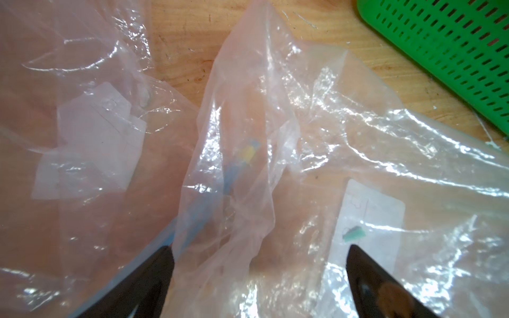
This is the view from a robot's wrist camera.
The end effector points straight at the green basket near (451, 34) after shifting 0.168 meters right and 0.105 meters up.
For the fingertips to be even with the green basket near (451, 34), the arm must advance 0.119 meters.
